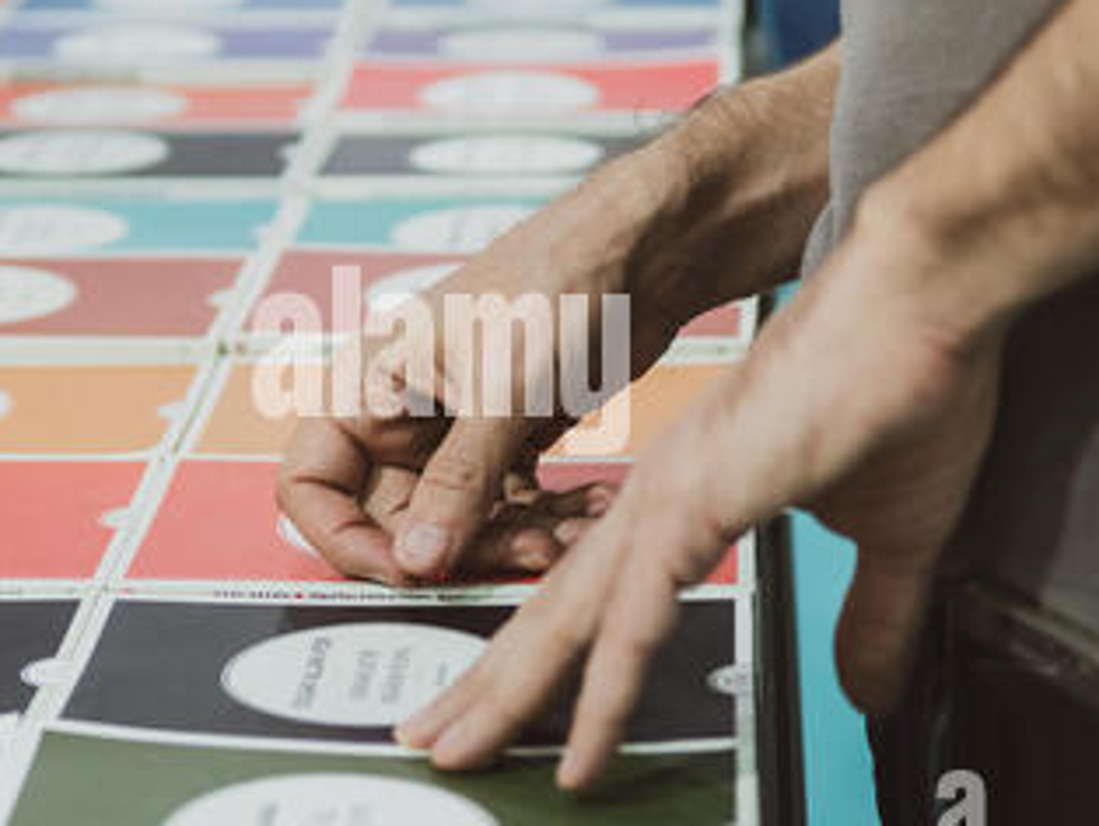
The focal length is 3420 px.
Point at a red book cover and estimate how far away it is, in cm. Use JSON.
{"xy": [264, 537], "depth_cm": 102.4}
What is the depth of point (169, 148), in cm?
141.8
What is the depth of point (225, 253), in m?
1.277
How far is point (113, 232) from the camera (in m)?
1.308
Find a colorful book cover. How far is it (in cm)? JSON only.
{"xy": [362, 824], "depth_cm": 85.8}
